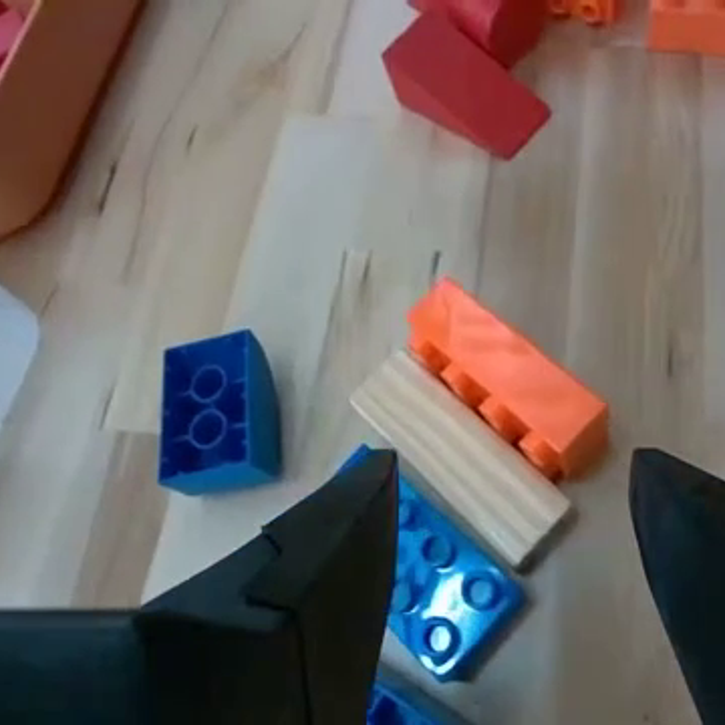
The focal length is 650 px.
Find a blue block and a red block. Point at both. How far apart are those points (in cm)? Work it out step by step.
Blue block: pixel (220, 421), depth ≈ 21.4 cm
Red block: pixel (454, 83), depth ≈ 25.7 cm
Offset in the image plane ≈ 15.1 cm
Depth offset = 25.7 − 21.4 = 4.3 cm
Distance = √(offset in the image plane² + depth offset²) = √(15.1² + 4.3²) = 15.7 cm
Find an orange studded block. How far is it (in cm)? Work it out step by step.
Pixel: (530, 399)
Edge pixels: (417, 303), (597, 458)
Size in the image = √((597 − 417)² + (458 − 303)²) = 238 px
Real size ≈ 7.2 cm
Distance from the camera = focal length × real size / size in the image = 650 × 7.2 / 238 = 19.7 cm
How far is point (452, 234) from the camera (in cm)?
24.7
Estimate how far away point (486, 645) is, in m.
0.187
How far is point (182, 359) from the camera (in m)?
0.223
